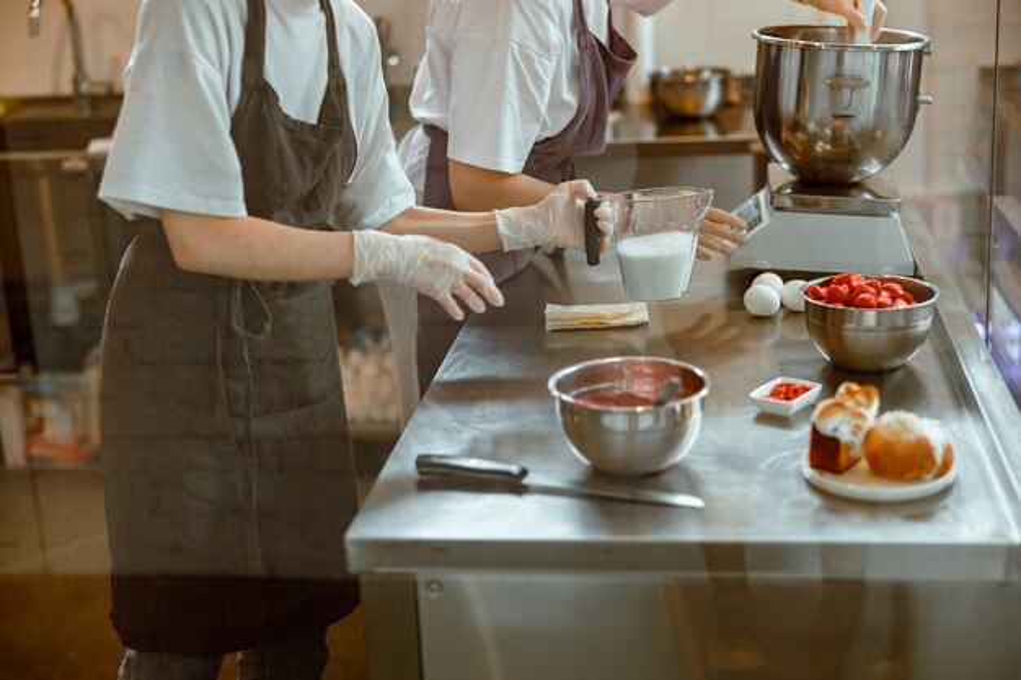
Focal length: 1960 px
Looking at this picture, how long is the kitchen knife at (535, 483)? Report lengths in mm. 362 mm
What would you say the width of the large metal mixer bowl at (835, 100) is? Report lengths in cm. 27.0 cm
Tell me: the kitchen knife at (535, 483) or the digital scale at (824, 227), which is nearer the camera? the kitchen knife
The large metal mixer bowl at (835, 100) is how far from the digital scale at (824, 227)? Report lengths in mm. 209 mm
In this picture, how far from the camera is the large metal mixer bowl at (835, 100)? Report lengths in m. 3.031 m
